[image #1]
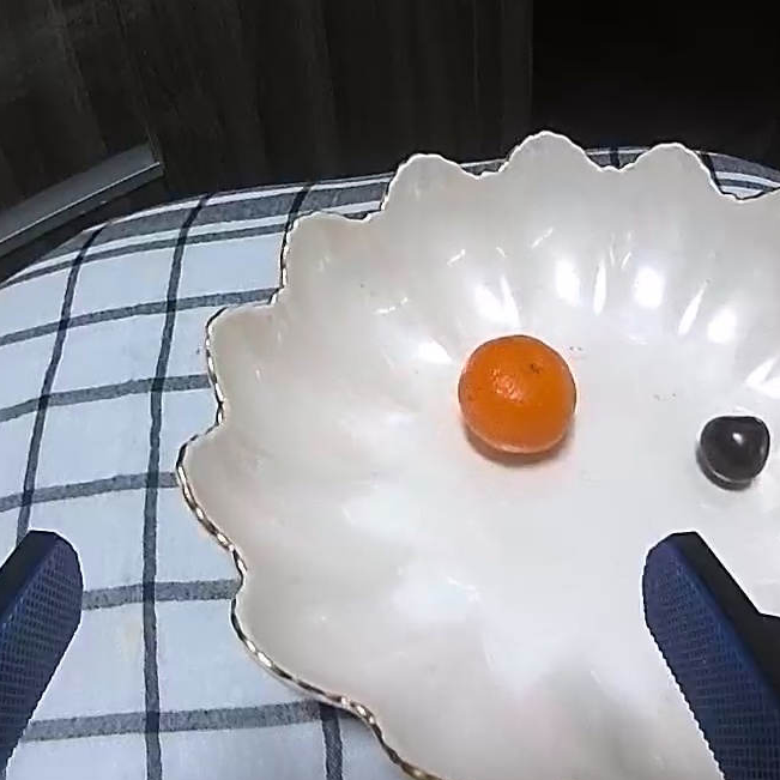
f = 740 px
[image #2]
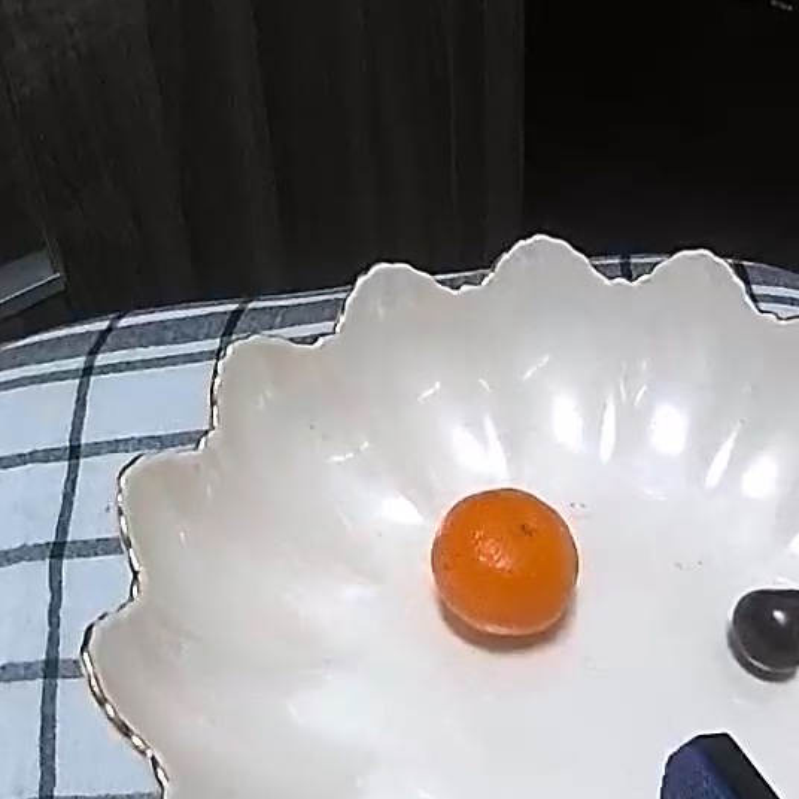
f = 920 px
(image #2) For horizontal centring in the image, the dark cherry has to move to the left.
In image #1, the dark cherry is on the right.
